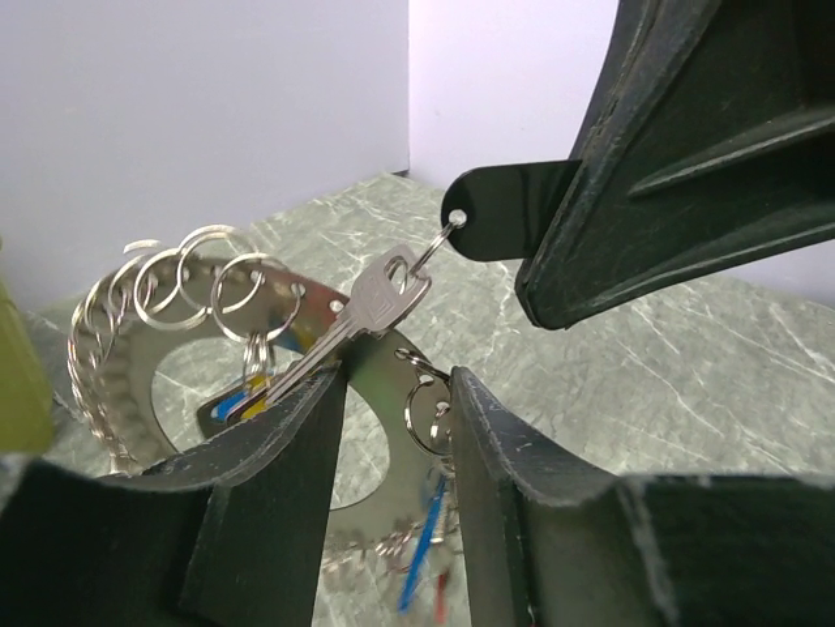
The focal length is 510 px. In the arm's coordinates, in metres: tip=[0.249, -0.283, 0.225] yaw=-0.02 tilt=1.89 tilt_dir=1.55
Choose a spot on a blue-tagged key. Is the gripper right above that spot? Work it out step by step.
Blue-tagged key: pixel (433, 515)
Going straight down, the gripper lands at: (396, 396)
Error right in the picture ≈ 0.012 m
Error up in the picture ≈ -0.007 m
Picture right, in the arm's axes = (cos(yaw), sin(yaw)) = (cos(-0.02), sin(-0.02)) = (1.000, -0.020)
Picture up, in the arm's axes = (-sin(yaw), cos(yaw)) = (0.020, 1.000)
Move = error right × picture right + error up × picture up = 0.012 × (1.000, -0.020) + (-0.007) × (0.020, 1.000) = (0.012, -0.007) m
Goal = tip + move = (0.249, -0.283) + (0.012, -0.007) = (0.261, -0.290) m
Distance to move = √(0.012² + (-0.007)²) = 0.014 m
Lined up (within 0.02 m)? 0.014 < 0.02, so yes
